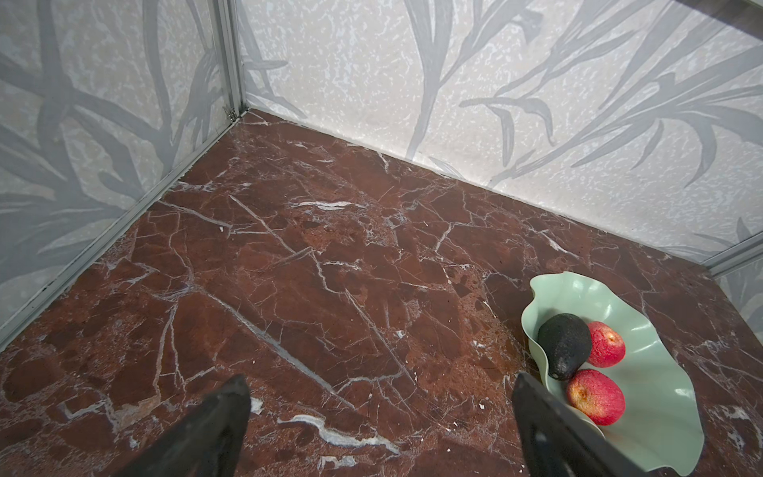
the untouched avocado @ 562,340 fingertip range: 14.1 inches.
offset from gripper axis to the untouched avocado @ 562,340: 9.5 inches to the right, then 7.1 inches down.
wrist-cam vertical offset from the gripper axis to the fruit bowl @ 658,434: 9.9 inches down.
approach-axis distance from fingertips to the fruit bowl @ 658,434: 4.8 inches.
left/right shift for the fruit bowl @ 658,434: 13.2 inches to the right.
